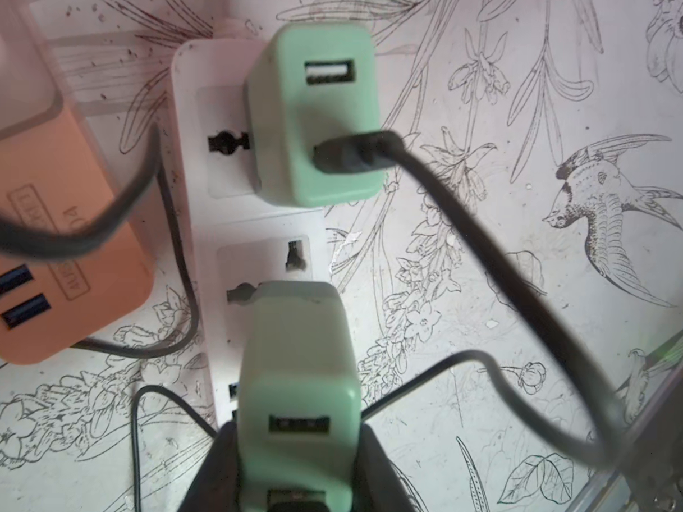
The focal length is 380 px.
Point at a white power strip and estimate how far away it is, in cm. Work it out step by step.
Pixel: (250, 243)
Edges: (187, 235), (322, 216)
Apparent span = √((322 − 187)² + (235 − 216)²) = 136 px
Physical span ≈ 4.8 cm
Distance from the camera = focal length × physical span ÷ apparent span = 380 × 4.8 ÷ 136 = 13.4 cm
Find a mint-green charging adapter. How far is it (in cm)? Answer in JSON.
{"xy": [310, 84], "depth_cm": 8.7}
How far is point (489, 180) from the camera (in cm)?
20.7
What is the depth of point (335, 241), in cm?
17.8
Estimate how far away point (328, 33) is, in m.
0.09
